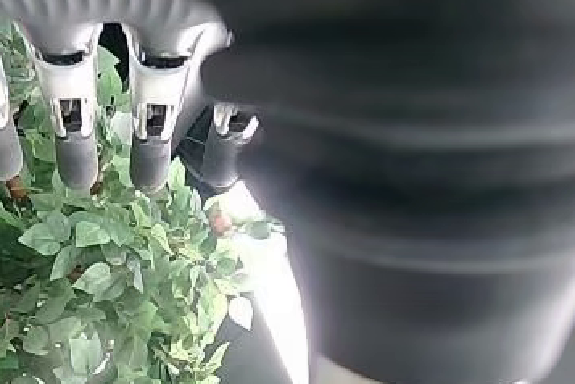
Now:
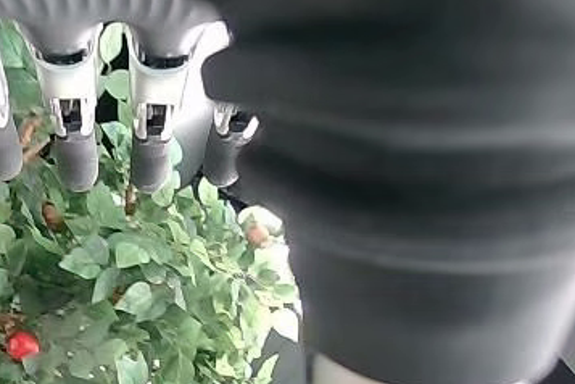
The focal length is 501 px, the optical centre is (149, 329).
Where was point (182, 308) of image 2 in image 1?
[140, 291]
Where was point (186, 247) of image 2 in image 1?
[147, 231]
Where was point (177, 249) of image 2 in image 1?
[139, 232]
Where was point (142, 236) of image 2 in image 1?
[105, 216]
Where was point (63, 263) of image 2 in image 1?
[22, 238]
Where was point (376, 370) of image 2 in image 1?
on the gripper
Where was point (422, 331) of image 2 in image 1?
on the gripper
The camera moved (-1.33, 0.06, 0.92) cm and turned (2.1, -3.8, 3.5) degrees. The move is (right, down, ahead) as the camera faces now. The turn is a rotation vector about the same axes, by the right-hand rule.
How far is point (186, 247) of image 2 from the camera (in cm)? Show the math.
In image 1: (147, 231)
Lens distortion: small
With the camera's turn undone = (147, 231) rotated by (-2.1, 3.8, -3.5) degrees = (175, 249)
Parallax in x = 175 - 186 = -11 px
Pixels from centre = 175 - 149 = 26 px
Depth = (focal length × move right - pixels from centre × move ahead) / parallax = (501 × (-1.33) - 26 × 0.92) / (-11) = (-666.33 - 23.92) / (-11) = -690.25 / (-11) = 62.8 cm
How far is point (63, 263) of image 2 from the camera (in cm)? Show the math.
In image 1: (22, 238)
Lens distortion: small
With the camera's turn undone = (22, 238) rotated by (-2.1, 3.8, -3.5) degrees = (53, 265)
Parallax in x = 53 - 63 = -10 px
Pixels from centre = 53 - 149 = -96 px
Depth = (focal length × move right - pixels from centre × move ahead) / parallax = (501 × (-1.33) - (-96) × 0.92) / (-10) = (-666.33 - (-88.32)) / (-10) = -578.01 / (-10) = 57.8 cm
